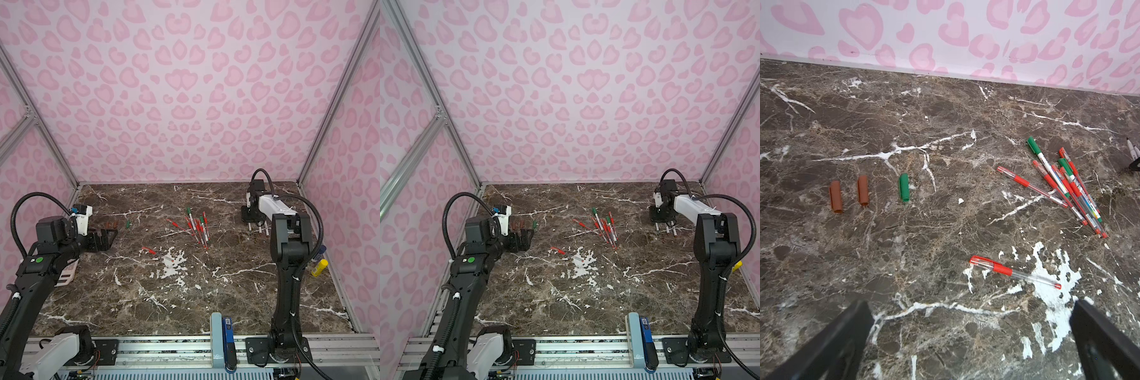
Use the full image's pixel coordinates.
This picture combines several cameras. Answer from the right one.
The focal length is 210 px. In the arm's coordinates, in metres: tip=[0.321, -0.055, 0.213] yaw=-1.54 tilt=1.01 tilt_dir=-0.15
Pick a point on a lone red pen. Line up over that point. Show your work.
Lone red pen: at (1015, 272)
Spot straight below the gripper: (921, 319)
Offset right in the image ≈ 0.132 m
Offset up in the image ≈ 0.056 m
Image right, in the arm's axes = (cos(yaw), sin(yaw)) = (cos(-1.54), sin(-1.54)) = (0.031, -1.000)
Image up, in the arm's axes = (-sin(yaw), cos(yaw)) = (1.000, 0.031)
Move = offset right * image right + offset up * image up = 0.132 * (0.031, -1.000) + 0.056 * (1.000, 0.031) = (0.060, -0.130) m
New position = tip + move = (0.321, -0.055) + (0.060, -0.130) = (0.381, -0.185) m
Length of the move = sqrt(0.060^2 + (-0.130)^2) = 0.143 m
Lined up before moving (within 0.02 m)? 0.143 >= 0.02, so no
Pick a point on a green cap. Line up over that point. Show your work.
Green cap: at (903, 187)
Spot straight below the gripper: (921, 319)
Offset right in the image ≈ -0.043 m
Offset up in the image ≈ 0.165 m
Image right, in the arm's axes = (cos(yaw), sin(yaw)) = (cos(-1.54), sin(-1.54)) = (0.031, -1.000)
Image up, in the arm's axes = (-sin(yaw), cos(yaw)) = (1.000, 0.031)
Move = offset right * image right + offset up * image up = -0.043 * (0.031, -1.000) + 0.165 * (1.000, 0.031) = (0.164, 0.048) m
New position = tip + move = (0.321, -0.055) + (0.164, 0.048) = (0.485, -0.007) m
Length of the move = sqrt(0.164^2 + 0.048^2) = 0.171 m
Lined up before moving (within 0.02 m)? 0.171 >= 0.02, so no
